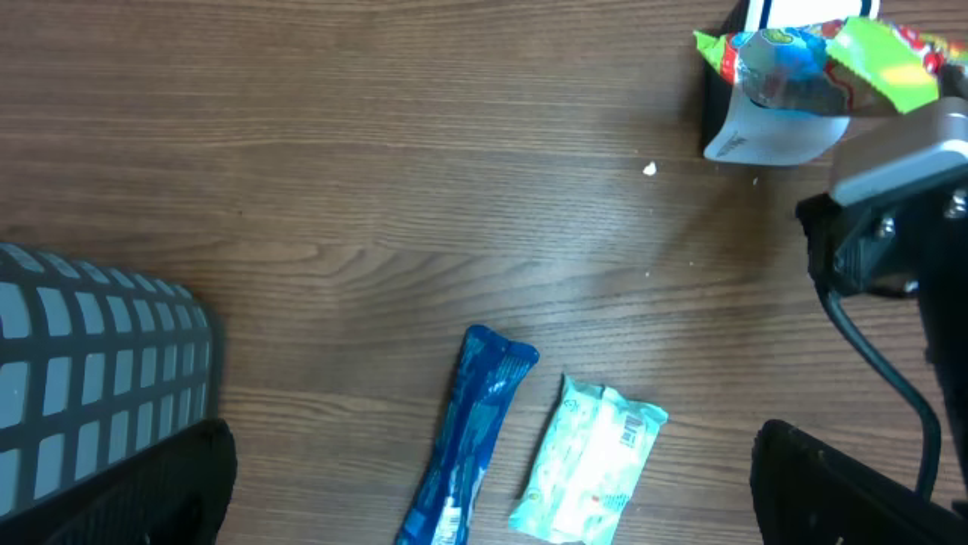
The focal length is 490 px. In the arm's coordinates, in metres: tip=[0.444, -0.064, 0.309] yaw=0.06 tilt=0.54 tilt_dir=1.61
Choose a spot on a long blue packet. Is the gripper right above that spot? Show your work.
Long blue packet: pixel (499, 361)
Where the gripper would land: (479, 348)
Offset right in the picture ≈ 0.016 m
Offset up in the picture ≈ -0.008 m
Picture right, in the arm's axes = (cos(yaw), sin(yaw)) = (cos(0.06), sin(0.06)) = (0.998, 0.060)
Picture up, in the arm's axes = (-sin(yaw), cos(yaw)) = (-0.060, 0.998)
Move = offset right * picture right + offset up * picture up = 0.016 * (0.998, 0.060) + (-0.008) * (-0.060, 0.998) = (0.016, -0.007) m
Target = tip + move = (0.444, -0.064) + (0.016, -0.007) = (0.460, -0.071) m
Length of the move = sqrt(0.016^2 + (-0.007)^2) = 0.017 m
Lined up (within 0.02 m)? 0.017 < 0.02, so yes
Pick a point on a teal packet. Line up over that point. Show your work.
Teal packet: pixel (602, 430)
Where the gripper would land: (479, 348)
Offset right in the picture ≈ 0.095 m
Offset up in the picture ≈ -0.060 m
Picture right, in the arm's axes = (cos(yaw), sin(yaw)) = (cos(0.06), sin(0.06)) = (0.998, 0.060)
Picture up, in the arm's axes = (-sin(yaw), cos(yaw)) = (-0.060, 0.998)
Move = offset right * picture right + offset up * picture up = 0.095 * (0.998, 0.060) + (-0.060) * (-0.060, 0.998) = (0.098, -0.054) m
Target = tip + move = (0.444, -0.064) + (0.098, -0.054) = (0.542, -0.118) m
Length of the move = sqrt(0.098^2 + (-0.054)^2) = 0.112 m
Lined up already (within 0.02 m)? 0.112 >= 0.02, so no
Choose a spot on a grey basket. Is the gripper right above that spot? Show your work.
Grey basket: pixel (109, 333)
Where the gripper would land: (479, 348)
Offset right in the picture ≈ -0.192 m
Offset up in the picture ≈ 0.016 m
Picture right, in the arm's axes = (cos(yaw), sin(yaw)) = (cos(0.06), sin(0.06)) = (0.998, 0.060)
Picture up, in the arm's axes = (-sin(yaw), cos(yaw)) = (-0.060, 0.998)
Move = offset right * picture right + offset up * picture up = -0.192 * (0.998, 0.060) + 0.016 * (-0.060, 0.998) = (-0.193, 0.004) m
Target = tip + move = (0.444, -0.064) + (-0.193, 0.004) = (0.251, -0.060) m
Length of the move = sqrt((-0.193)^2 + 0.004^2) = 0.193 m
Lined up (within 0.02 m)? 0.193 >= 0.02, so no
